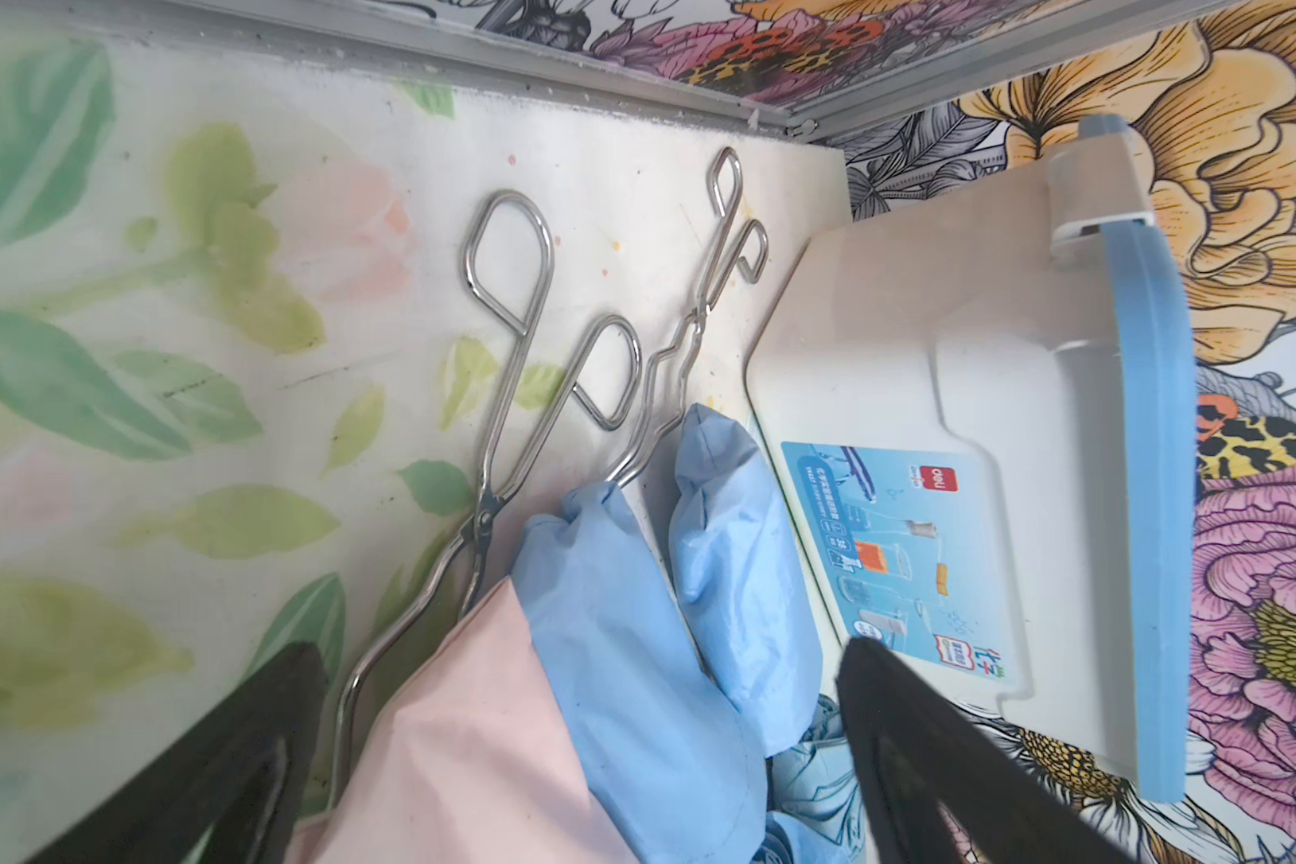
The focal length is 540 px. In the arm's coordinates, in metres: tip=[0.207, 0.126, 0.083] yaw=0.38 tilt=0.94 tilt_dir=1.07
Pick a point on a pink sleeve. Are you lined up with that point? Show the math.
Pink sleeve: pixel (450, 734)
Spot straight below the gripper: (377, 576)
Offset right in the image ~ 0.001 m
Offset up in the image ~ -0.026 m
Image right, in the arm's axes = (cos(yaw), sin(yaw)) = (cos(0.38), sin(0.38)) = (0.929, 0.371)
Image up, in the arm's axes = (-sin(yaw), cos(yaw)) = (-0.371, 0.929)
Move = offset right * image right + offset up * image up = 0.001 * (0.929, 0.371) + (-0.026) * (-0.371, 0.929) = (0.011, -0.024) m
Target = tip + move = (0.207, 0.126) + (0.011, -0.024) = (0.218, 0.102) m
Length of the move = sqrt(0.011**2 + (-0.024)**2) = 0.026 m
Lined up (within 0.02 m)? 0.026 >= 0.02, so no
